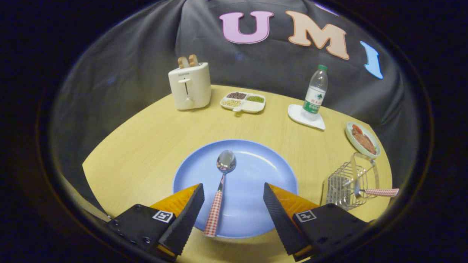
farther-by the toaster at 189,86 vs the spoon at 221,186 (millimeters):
186
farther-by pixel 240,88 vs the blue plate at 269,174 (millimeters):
427
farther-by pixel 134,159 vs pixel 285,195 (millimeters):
142
